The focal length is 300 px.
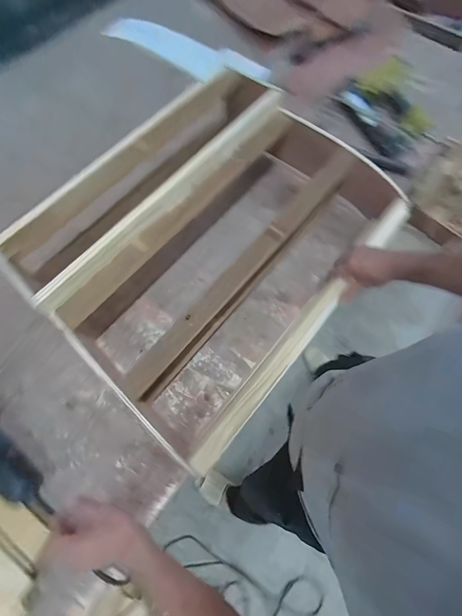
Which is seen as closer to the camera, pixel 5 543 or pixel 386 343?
pixel 5 543

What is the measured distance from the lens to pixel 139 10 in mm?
1074

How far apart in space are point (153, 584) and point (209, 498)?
0.934 metres

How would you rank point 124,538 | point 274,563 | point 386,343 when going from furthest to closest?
point 386,343
point 274,563
point 124,538

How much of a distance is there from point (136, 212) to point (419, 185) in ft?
4.740

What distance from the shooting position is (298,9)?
95.3cm

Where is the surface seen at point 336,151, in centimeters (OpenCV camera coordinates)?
(24.1, -35.9, 68.2)

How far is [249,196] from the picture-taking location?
2.590ft

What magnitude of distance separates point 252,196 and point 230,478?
1.083m

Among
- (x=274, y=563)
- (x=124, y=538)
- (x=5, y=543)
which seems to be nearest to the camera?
(x=124, y=538)

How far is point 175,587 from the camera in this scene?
343mm

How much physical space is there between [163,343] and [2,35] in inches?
51.34

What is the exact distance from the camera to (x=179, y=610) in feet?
1.058

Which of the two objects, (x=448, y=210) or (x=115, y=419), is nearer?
(x=115, y=419)

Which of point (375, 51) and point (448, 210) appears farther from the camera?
point (448, 210)

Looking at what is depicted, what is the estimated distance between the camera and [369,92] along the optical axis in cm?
88.3

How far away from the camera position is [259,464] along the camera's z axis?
1.271 metres

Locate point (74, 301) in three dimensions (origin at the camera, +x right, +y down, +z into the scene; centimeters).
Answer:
(-28.5, -1.3, 53.2)

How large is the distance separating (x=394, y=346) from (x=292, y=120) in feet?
3.743

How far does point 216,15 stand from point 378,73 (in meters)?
0.596

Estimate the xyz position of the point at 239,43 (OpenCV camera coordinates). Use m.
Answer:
(0.029, -0.951, 1.064)

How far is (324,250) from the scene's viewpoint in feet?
2.403

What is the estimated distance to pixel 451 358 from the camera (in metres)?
0.253
